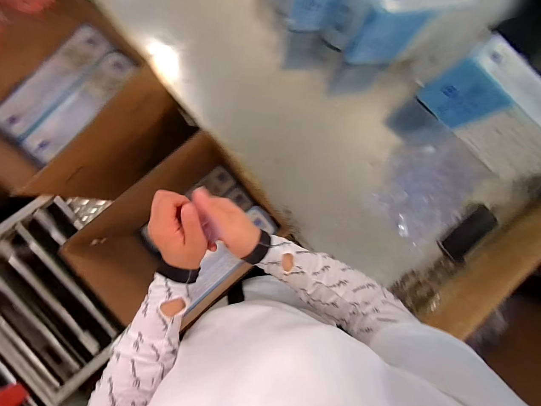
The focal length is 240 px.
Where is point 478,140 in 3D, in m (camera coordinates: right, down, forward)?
(0.509, -0.152, 0.589)

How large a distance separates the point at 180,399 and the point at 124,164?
0.597 m

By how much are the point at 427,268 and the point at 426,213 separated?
0.140 metres

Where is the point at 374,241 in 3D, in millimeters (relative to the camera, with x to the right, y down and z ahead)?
(257, 95, 598)

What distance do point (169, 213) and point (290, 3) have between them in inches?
23.17

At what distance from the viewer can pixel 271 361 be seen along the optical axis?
0.247 metres

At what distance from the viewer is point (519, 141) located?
51.1cm

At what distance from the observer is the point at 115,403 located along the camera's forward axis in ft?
0.935

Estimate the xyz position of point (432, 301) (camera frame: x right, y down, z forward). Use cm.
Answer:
(40.3, 24.5, 60.0)

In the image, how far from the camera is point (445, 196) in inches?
23.52

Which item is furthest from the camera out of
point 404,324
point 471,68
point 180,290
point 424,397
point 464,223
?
point 464,223

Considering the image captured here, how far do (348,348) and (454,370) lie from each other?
4.20 inches

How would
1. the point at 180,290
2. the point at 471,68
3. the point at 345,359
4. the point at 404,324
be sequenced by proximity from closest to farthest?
the point at 345,359 → the point at 404,324 → the point at 180,290 → the point at 471,68

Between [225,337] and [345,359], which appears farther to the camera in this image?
[225,337]

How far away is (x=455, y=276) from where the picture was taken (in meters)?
0.604

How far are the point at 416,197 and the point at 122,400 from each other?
0.666 meters

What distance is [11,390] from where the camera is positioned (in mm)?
776

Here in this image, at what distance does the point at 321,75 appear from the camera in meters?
0.759

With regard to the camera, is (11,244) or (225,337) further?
(11,244)

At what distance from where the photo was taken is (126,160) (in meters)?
0.635

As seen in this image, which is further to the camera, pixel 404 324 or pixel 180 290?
pixel 180 290

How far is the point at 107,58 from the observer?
572mm

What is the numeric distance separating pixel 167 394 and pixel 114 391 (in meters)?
0.118
